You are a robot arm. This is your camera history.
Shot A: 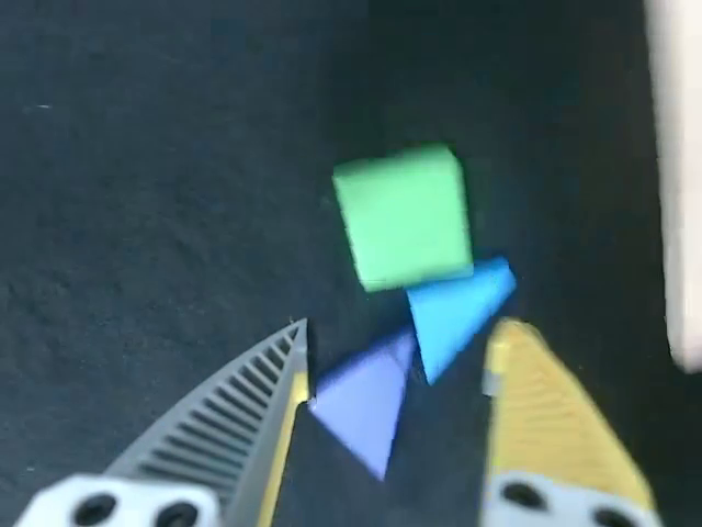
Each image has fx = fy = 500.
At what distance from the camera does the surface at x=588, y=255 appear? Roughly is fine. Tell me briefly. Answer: It's about 0.16 meters away.
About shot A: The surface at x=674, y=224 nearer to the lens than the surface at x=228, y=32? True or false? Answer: False.
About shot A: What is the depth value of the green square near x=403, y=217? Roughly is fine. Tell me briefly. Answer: It's 0.14 meters away.
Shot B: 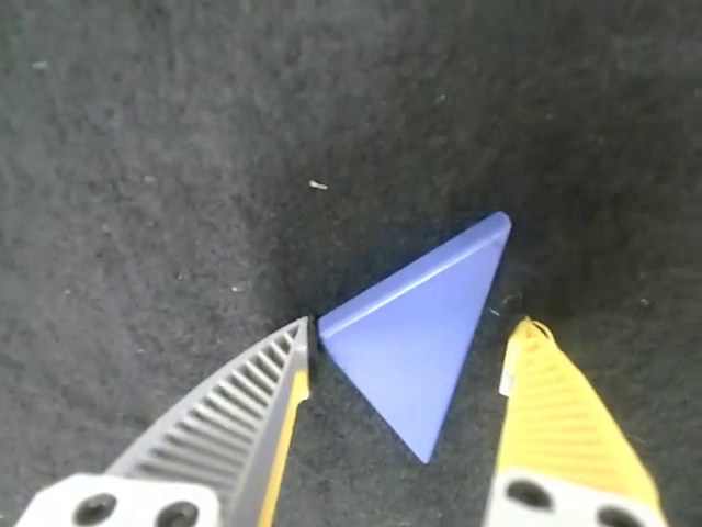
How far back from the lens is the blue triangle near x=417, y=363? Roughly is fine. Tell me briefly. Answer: Looks like 0.11 meters.
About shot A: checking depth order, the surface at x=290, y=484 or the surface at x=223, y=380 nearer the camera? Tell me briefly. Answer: The surface at x=223, y=380, it seems.
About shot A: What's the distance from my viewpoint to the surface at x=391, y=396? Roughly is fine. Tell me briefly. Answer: Estimated at 0.17 meters.
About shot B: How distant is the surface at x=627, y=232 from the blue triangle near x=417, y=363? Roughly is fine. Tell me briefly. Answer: ~0.05 meters
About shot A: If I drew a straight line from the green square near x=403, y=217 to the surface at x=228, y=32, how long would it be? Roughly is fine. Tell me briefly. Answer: 0.07 meters or so.
